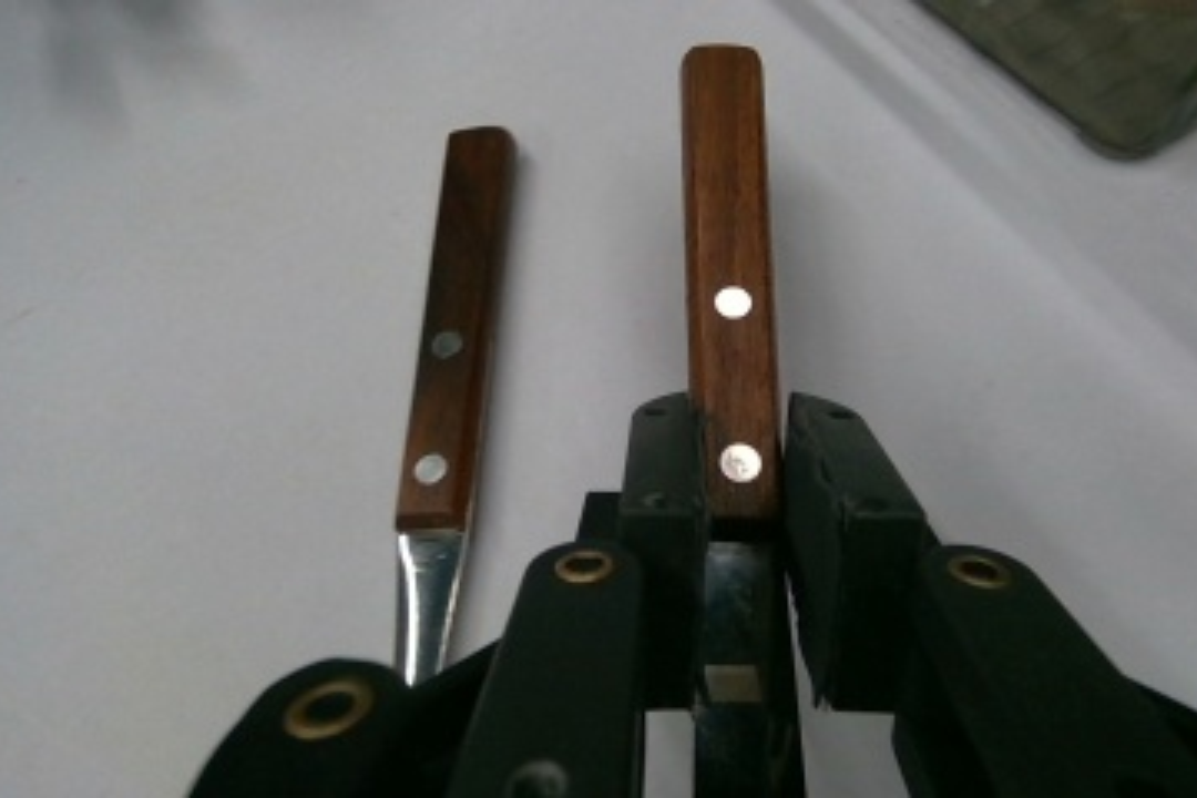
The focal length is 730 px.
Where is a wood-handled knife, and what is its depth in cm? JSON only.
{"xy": [440, 443], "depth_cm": 13.2}
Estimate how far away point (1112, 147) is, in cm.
16.2
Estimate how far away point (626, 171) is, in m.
0.173
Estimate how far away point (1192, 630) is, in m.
0.118
